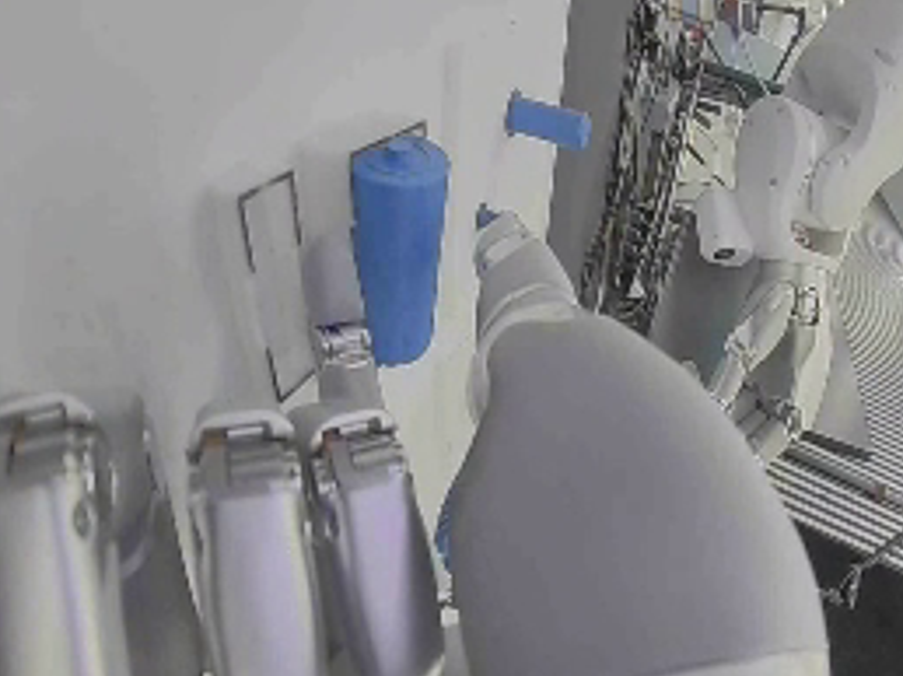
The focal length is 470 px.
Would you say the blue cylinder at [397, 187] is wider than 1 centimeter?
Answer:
yes
